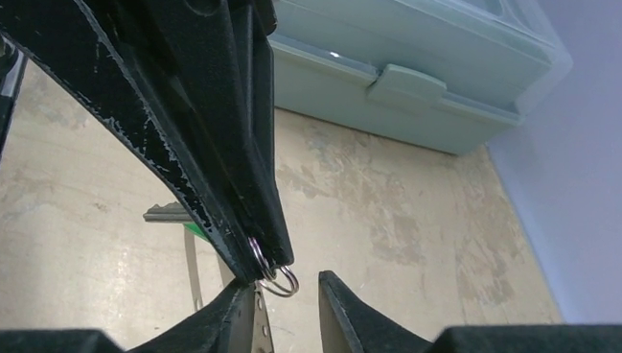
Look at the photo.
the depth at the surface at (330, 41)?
49.1 centimeters
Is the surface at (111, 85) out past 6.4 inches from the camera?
no
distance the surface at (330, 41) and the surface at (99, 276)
35.0 centimeters
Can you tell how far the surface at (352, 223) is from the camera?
52.5 centimeters
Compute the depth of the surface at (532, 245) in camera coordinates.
66.6 centimeters
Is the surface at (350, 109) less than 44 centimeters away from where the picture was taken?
no
